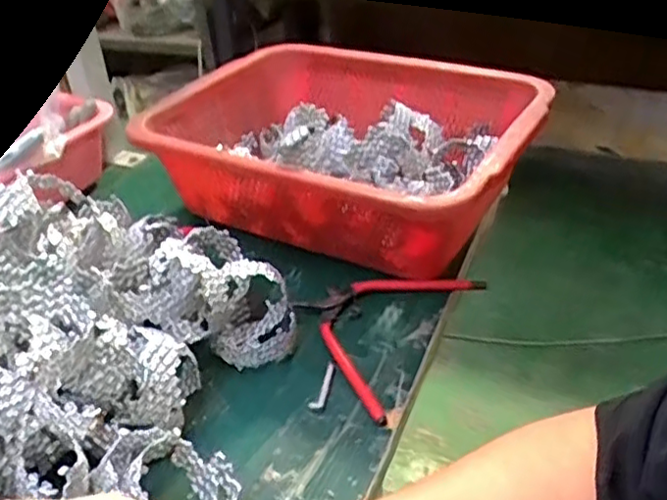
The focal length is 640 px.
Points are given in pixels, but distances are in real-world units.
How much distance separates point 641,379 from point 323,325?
1.097m

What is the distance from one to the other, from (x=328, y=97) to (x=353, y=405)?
39.1 cm

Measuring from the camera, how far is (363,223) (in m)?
0.486

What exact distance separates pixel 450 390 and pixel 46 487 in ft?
3.478

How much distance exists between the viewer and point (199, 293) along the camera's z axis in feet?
1.407

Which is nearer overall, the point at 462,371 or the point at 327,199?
the point at 327,199

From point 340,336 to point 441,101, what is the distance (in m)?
0.279

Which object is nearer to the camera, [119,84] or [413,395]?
[413,395]

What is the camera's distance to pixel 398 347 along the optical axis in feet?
1.530

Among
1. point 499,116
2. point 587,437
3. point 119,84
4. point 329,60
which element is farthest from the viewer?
point 119,84

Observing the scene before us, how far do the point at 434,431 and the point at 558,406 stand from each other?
0.328 m

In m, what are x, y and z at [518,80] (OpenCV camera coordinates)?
(0.168, -0.154, 0.587)

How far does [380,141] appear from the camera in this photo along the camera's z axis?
20.13 inches

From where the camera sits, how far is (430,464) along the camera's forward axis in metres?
1.198

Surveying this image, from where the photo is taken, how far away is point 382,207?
0.450 meters

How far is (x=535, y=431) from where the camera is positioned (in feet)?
1.069

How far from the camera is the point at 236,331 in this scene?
0.487 m

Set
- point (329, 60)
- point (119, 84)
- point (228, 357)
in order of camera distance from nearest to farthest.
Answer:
point (228, 357) < point (329, 60) < point (119, 84)

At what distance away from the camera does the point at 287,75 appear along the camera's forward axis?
0.692m

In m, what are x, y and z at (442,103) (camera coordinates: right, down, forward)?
(0.107, -0.143, 0.628)

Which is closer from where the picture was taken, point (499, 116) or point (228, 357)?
point (228, 357)

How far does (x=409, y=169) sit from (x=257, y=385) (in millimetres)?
191

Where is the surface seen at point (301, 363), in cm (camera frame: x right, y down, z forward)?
(-2.3, 8.2, 46.4)
